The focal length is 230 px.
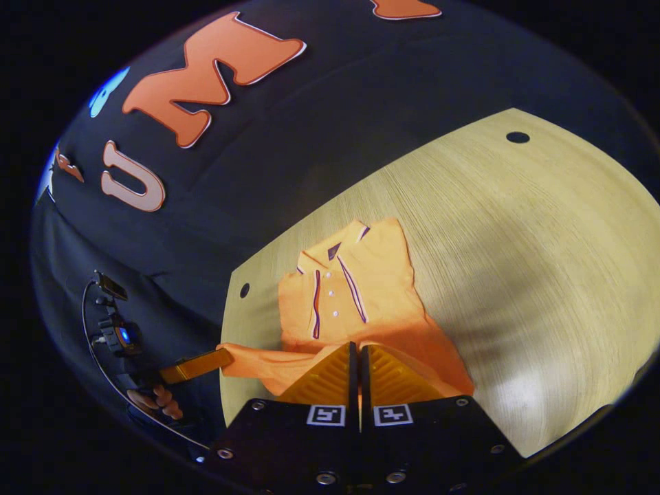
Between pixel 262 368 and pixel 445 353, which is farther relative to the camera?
pixel 262 368

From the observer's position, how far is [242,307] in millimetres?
556

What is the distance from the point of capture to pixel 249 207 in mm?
558

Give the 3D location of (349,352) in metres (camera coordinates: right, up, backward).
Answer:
(0.011, -0.074, -0.124)

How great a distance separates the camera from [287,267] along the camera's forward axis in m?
0.521

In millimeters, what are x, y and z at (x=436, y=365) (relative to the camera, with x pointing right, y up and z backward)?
(112, -146, -188)

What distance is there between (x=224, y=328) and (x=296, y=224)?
1.360ft

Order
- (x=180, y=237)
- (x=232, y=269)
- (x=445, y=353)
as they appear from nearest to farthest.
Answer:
(x=445, y=353), (x=180, y=237), (x=232, y=269)

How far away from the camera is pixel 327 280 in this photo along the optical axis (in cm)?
37.6

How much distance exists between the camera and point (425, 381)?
0.083 m

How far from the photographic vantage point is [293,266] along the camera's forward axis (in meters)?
0.507

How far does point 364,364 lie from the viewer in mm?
109

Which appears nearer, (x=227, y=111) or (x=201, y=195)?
(x=227, y=111)

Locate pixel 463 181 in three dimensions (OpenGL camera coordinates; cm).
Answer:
(23.1, 13.6, -32.4)

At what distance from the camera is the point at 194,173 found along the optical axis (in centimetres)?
43.1

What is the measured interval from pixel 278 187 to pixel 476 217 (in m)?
0.436

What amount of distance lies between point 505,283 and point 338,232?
323 millimetres

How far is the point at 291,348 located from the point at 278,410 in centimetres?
30.4

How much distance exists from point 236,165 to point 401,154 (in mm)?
382

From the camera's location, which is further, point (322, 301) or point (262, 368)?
point (322, 301)

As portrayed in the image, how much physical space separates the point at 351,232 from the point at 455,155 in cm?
28.7

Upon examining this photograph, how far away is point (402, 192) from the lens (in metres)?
0.412

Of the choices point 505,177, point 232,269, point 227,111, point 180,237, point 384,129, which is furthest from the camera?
point 232,269
